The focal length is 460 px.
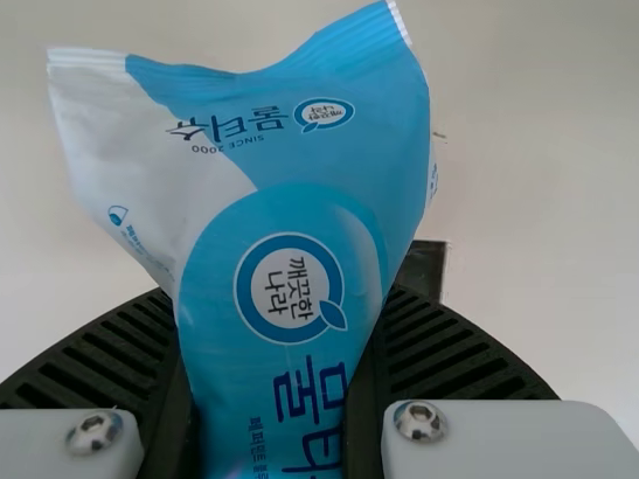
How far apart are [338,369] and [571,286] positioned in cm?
22.6

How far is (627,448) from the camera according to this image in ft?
0.20

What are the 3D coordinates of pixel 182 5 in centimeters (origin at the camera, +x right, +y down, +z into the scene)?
(-5.9, -10.1, 19.6)

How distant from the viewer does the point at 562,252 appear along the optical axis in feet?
0.83

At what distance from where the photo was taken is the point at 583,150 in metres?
0.24

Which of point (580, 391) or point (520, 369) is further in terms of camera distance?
point (580, 391)

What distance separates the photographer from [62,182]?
0.654ft

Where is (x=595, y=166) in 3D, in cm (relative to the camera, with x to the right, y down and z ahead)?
(15.0, -4.0, 24.7)

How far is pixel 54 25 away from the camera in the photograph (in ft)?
0.62

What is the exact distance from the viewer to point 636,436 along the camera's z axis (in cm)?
29.1

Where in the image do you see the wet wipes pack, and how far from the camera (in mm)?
[283,289], 82 mm

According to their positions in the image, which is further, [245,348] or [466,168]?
[466,168]

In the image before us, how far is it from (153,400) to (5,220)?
6.53 inches

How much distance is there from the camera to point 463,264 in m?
0.24

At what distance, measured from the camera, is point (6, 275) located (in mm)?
202

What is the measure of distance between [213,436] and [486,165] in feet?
0.66

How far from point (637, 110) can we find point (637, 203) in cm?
5.1

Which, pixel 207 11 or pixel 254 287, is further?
pixel 207 11
